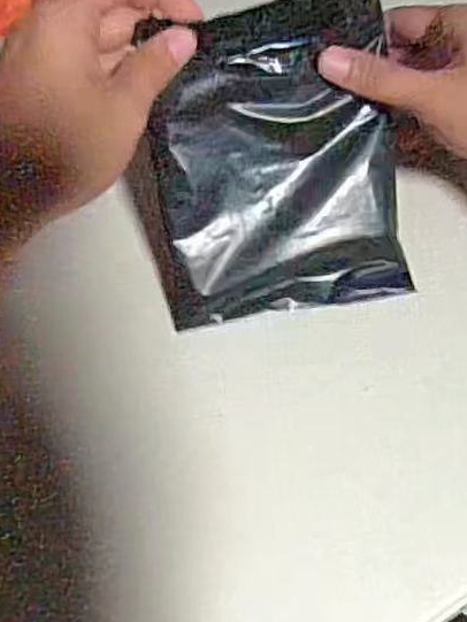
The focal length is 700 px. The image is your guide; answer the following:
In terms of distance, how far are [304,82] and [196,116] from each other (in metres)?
0.060

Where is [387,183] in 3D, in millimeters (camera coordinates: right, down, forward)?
(84, -70, 374)

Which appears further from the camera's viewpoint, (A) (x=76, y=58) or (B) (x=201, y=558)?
(B) (x=201, y=558)

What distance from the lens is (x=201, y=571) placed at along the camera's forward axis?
34.7 centimetres

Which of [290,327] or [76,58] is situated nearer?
[76,58]

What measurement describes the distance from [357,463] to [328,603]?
0.067 meters

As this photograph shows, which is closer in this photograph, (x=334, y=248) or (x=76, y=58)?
(x=76, y=58)

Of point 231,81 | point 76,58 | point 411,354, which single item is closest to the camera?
point 76,58

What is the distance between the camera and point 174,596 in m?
0.342

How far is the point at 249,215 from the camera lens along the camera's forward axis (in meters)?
0.366

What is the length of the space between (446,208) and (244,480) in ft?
0.612

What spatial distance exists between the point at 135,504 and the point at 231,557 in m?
0.055

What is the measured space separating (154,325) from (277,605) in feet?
0.504

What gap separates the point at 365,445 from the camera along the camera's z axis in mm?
368

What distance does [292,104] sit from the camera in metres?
0.355

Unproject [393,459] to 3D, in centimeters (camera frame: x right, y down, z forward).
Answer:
(8.3, 7.6, 36.4)

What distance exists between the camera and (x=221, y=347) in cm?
38.0

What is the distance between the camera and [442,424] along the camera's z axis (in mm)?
367

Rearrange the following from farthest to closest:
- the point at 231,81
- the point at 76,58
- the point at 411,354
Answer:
1. the point at 411,354
2. the point at 231,81
3. the point at 76,58

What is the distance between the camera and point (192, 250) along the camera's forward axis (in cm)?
36.3

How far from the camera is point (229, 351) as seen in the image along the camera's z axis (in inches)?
14.93

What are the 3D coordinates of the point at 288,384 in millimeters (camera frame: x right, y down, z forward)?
(29, 39, 377)

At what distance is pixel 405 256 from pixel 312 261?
5.5 centimetres
